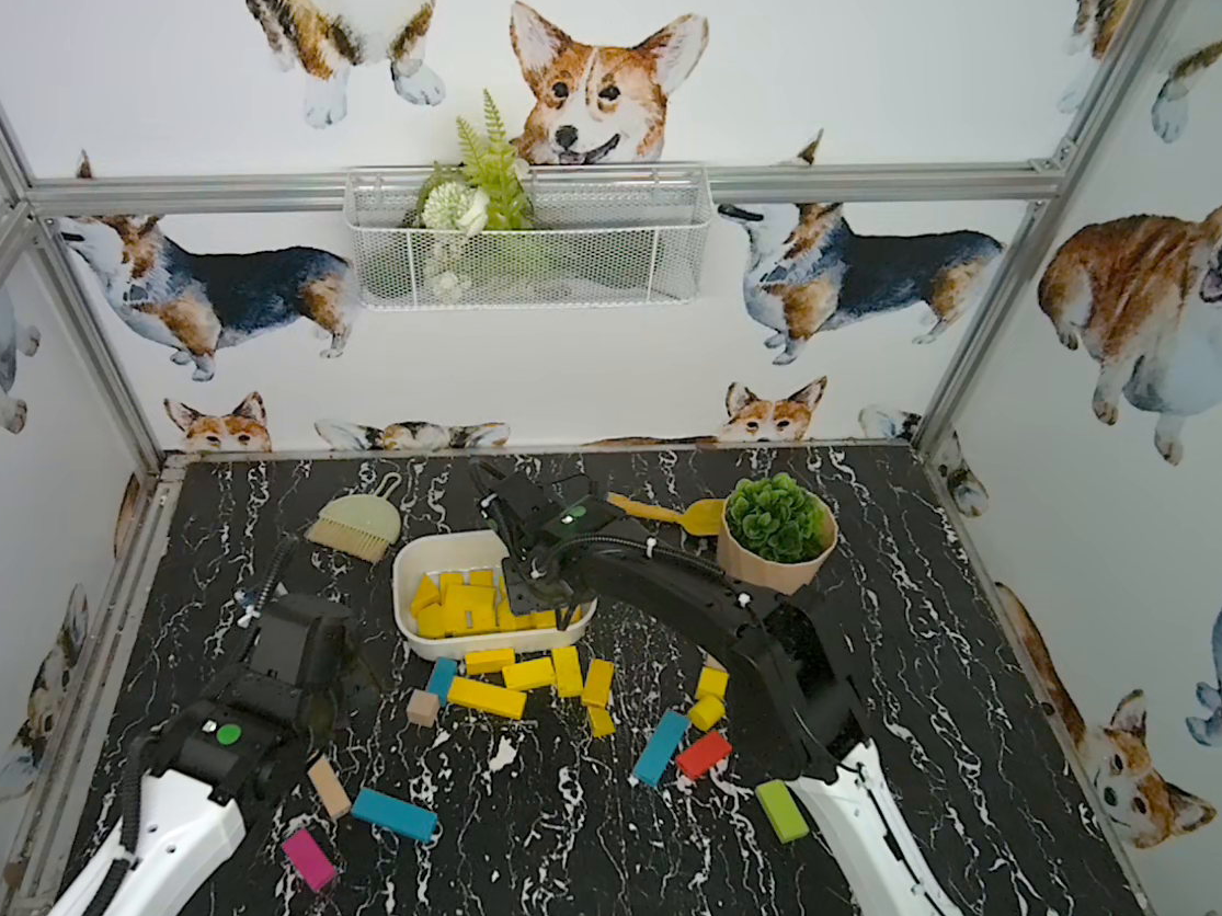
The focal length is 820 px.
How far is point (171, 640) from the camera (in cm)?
103.8
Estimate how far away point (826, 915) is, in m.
0.825
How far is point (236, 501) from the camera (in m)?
1.193
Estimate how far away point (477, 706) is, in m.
0.973
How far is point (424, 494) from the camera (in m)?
1.193
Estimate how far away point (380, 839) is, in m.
0.872
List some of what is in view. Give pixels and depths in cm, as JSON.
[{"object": "magenta block", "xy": [301, 849], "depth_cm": 86.1}, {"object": "teal slanted block", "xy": [659, 746], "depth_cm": 92.9}, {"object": "teal long block", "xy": [401, 816], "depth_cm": 88.0}, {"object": "red block", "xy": [700, 758], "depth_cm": 92.7}]
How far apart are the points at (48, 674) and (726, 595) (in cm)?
81.6
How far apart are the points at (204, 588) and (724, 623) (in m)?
0.734
